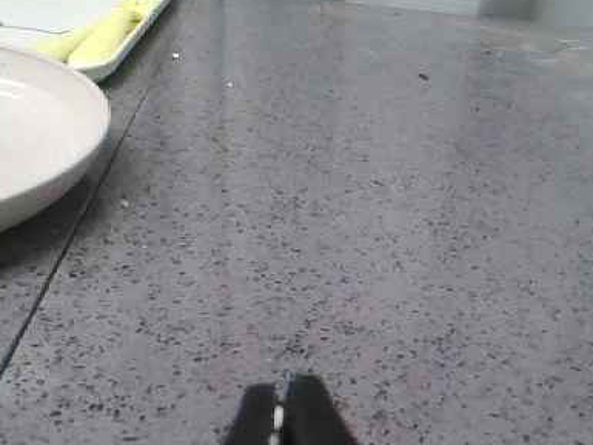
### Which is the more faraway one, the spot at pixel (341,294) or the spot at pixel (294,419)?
My answer is the spot at pixel (341,294).

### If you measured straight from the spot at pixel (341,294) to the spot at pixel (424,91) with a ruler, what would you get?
The distance is about 23.8cm.

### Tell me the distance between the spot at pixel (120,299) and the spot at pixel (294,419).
It comes to 16.3cm.

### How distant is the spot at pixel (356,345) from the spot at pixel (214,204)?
~10.0cm

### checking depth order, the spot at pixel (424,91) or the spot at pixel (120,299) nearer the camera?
The spot at pixel (120,299) is closer to the camera.

